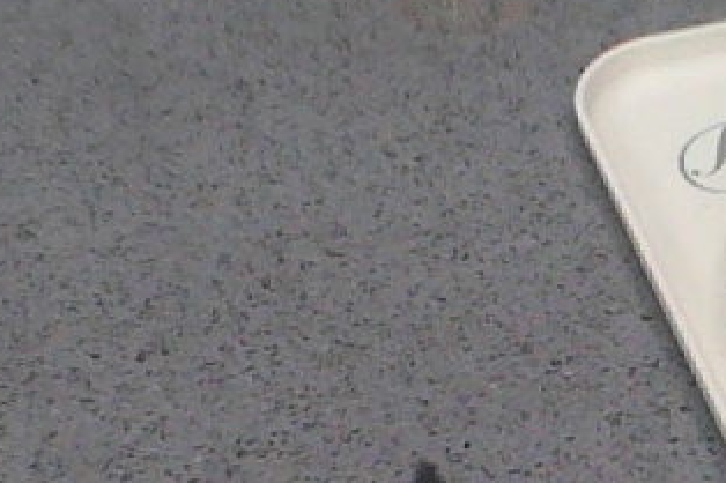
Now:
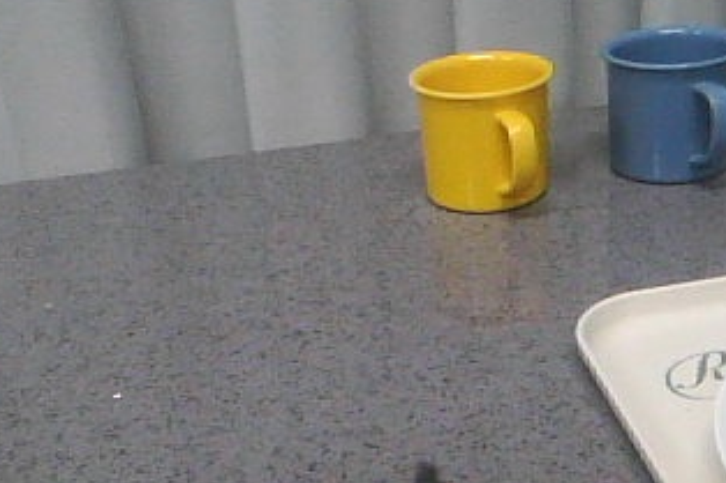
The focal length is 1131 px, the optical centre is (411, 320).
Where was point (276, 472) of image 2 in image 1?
[223, 290]
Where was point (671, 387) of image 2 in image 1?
[685, 173]
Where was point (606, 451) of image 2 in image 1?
[608, 264]
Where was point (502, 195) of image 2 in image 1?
out of view
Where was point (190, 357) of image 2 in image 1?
[113, 115]
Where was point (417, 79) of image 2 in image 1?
out of view
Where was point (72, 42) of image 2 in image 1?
out of view
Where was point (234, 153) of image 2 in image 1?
out of view
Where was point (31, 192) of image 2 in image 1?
out of view
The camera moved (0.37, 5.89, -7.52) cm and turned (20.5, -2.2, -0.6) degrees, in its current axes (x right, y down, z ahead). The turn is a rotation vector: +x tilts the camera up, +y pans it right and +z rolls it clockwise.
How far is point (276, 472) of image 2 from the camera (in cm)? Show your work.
In image 1: (223, 290)
Lens distortion: small
With the camera's turn undone = (223, 290) rotated by (-20.5, 2.2, 0.6) degrees = (257, 706)
Shift in y = 706 - 472 = 234 px
Pixels from centre = 706 - 320 = 386 px
Depth = (focal length × move down - pixels from centre × move ahead) / shift = (1131 × 5.89 - 386 × (-7.52)) / 234 = (6661.59 - (-2902.72)) / 234 = 9564.31 / 234 = 40.9 cm
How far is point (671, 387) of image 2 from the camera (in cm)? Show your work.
In image 1: (685, 173)
Lens distortion: small
With the camera's turn undone = (685, 173) rotated by (-20.5, 2.2, 0.6) degrees = (737, 587)
Shift in y = 587 - 387 = 200 px
Pixels from centre = 587 - 320 = 267 px
Depth = (focal length × move down - pixels from centre × move ahead) / shift = (1131 × 5.89 - 267 × (-7.52)) / 200 = (6661.59 - (-2007.84)) / 200 = 8669.43 / 200 = 43.3 cm
